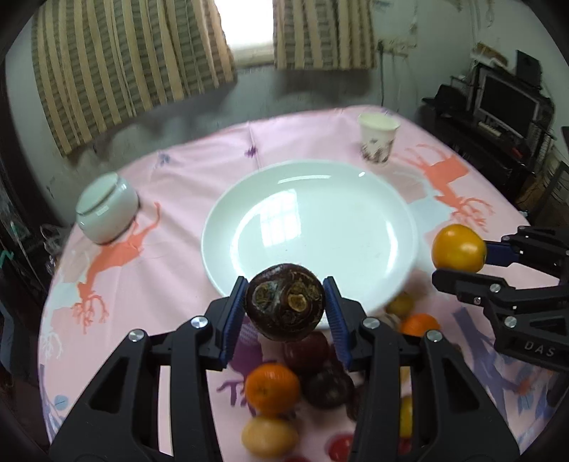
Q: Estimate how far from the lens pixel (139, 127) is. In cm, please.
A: 74.9 centimeters
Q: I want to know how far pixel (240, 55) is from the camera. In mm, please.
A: 699 millimeters
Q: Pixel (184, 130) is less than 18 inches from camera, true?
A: No
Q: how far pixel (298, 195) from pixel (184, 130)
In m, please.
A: 0.808 meters
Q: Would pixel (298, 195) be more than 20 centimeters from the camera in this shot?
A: Yes
